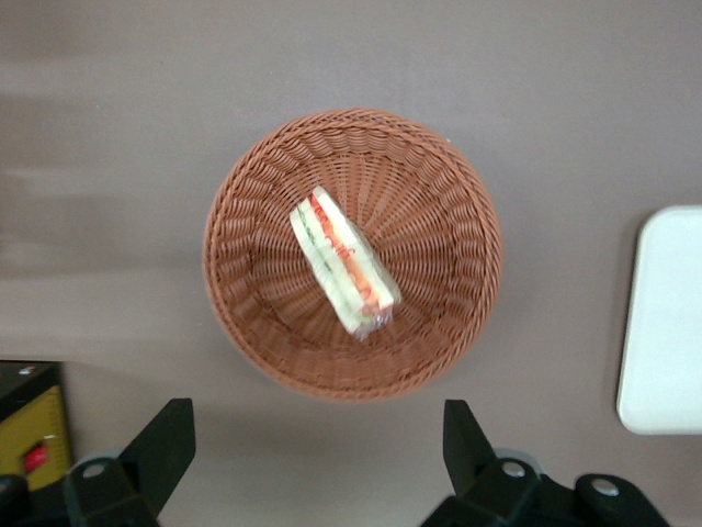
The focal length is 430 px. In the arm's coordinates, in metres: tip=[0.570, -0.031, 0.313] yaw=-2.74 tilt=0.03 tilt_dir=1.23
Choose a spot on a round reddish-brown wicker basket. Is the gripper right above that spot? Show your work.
Round reddish-brown wicker basket: pixel (236, 275)
Going straight down, the gripper lands at: (343, 286)
Gap right in the picture ~ -0.116 m
Gap up in the picture ~ -0.006 m, ignoring height (the point only appears above the landing spot because of the viewpoint)
Picture right, in the arm's axes = (cos(yaw), sin(yaw)) = (cos(-2.74), sin(-2.74)) = (-0.920, -0.391)
Picture up, in the arm's axes = (-sin(yaw), cos(yaw)) = (0.391, -0.920)
Move = gap right * picture right + gap up * picture up = -0.116 * (-0.920, -0.391) + (-0.006) * (0.391, -0.920) = (0.104, 0.051) m
New position = tip + move = (0.570, -0.031) + (0.104, 0.051) = (0.674, 0.020) m
Distance to move = sqrt(0.104**2 + 0.051**2) = 0.116 m
Lined up (within 0.02 m)? 0.116 >= 0.02, so no
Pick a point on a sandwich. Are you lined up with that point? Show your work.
Sandwich: pixel (342, 277)
Going straight down, the gripper lands at: (343, 286)
Gap right in the picture ~ 0.000 m
Gap up in the picture ~ 0.007 m
Picture right, in the arm's axes = (cos(yaw), sin(yaw)) = (cos(-2.74), sin(-2.74)) = (-0.920, -0.391)
Picture up, in the arm's axes = (-sin(yaw), cos(yaw)) = (0.391, -0.920)
Move = gap right * picture right + gap up * picture up = 0.000 * (-0.920, -0.391) + 0.007 * (0.391, -0.920) = (0.003, -0.006) m
New position = tip + move = (0.570, -0.031) + (0.003, -0.006) = (0.573, -0.037) m
Distance to move = sqrt(0.003**2 + (-0.006)**2) = 0.007 m
Lined up (within 0.02 m)? 0.007 < 0.02, so yes
